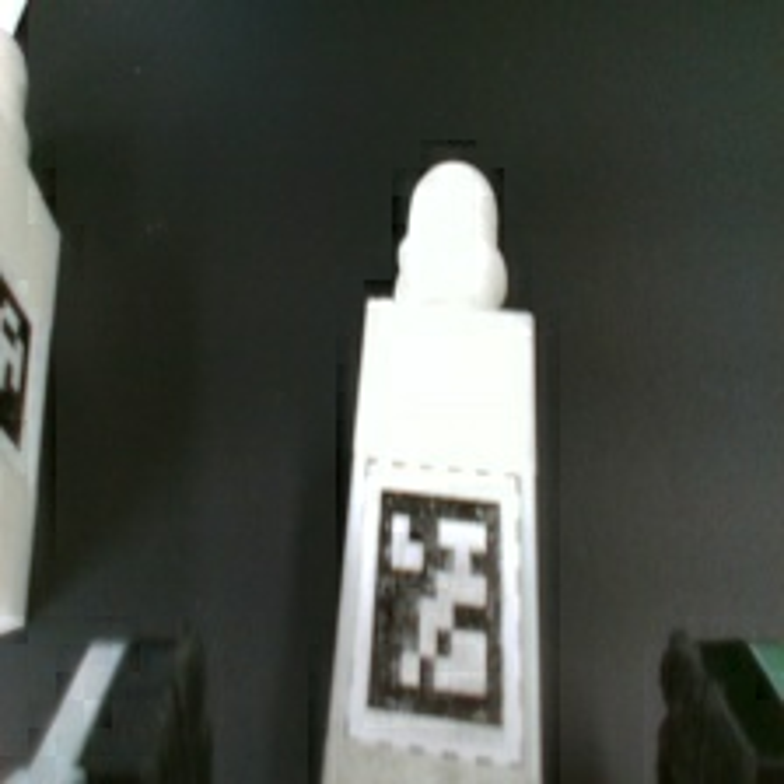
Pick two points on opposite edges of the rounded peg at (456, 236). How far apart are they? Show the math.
Real size ≈ 2.0 cm
Edges: (404, 236), (495, 236)
Size in pixels = 495 - 404 = 91 px
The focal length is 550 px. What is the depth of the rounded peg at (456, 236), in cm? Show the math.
Depth = focal length × real size / size in pixels = 550 × 2.0 / 91 = 12.1 cm
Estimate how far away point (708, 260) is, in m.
0.140
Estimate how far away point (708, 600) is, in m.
0.115
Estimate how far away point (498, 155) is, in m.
0.154
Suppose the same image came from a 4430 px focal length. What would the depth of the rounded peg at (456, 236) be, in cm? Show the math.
Depth = focal length × real size / size in pixels = 4430 × 2.0 / 91 = 97.4 cm
